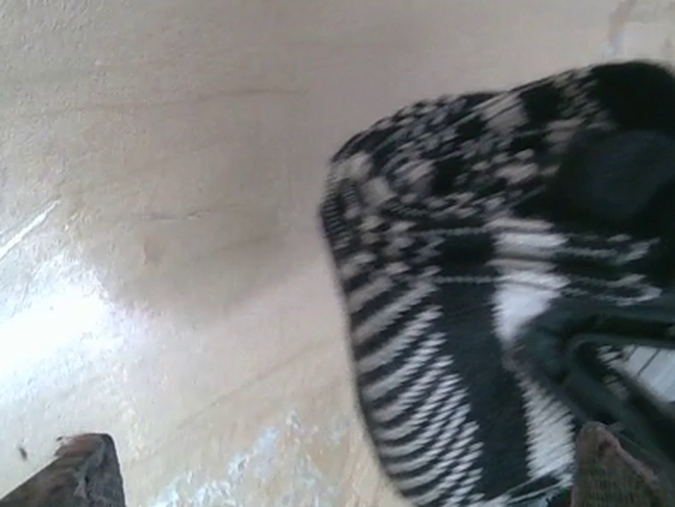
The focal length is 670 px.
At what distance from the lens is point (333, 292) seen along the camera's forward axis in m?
0.232

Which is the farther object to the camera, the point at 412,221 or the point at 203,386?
the point at 203,386

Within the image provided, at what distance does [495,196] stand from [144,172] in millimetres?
94

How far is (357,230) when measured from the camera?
0.122 m

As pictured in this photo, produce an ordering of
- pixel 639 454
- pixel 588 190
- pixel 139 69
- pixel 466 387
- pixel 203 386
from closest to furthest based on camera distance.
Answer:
pixel 639 454, pixel 588 190, pixel 466 387, pixel 139 69, pixel 203 386

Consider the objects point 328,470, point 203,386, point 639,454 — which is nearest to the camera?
point 639,454

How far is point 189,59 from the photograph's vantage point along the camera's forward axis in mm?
169

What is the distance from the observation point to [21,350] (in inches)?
6.28

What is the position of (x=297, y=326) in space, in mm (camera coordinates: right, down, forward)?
(-13, 24, 224)

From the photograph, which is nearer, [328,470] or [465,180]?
[465,180]

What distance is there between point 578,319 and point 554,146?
0.153 feet

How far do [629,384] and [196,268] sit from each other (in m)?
0.115

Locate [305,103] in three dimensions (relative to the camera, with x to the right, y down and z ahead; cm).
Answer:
(-1.0, -4.5, 20.1)

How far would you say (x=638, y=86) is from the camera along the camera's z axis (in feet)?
0.373

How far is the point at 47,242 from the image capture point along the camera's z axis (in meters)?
0.157

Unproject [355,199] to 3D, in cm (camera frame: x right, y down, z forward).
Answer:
(0.3, -1.0, 12.6)

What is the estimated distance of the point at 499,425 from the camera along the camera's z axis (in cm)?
14.2

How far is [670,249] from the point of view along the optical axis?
0.106 meters

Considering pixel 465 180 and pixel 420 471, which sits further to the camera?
pixel 420 471

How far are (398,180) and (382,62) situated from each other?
0.351 ft

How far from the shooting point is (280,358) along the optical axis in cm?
22.3

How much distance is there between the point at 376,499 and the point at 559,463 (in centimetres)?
15.0

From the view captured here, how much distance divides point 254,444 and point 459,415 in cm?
10.8
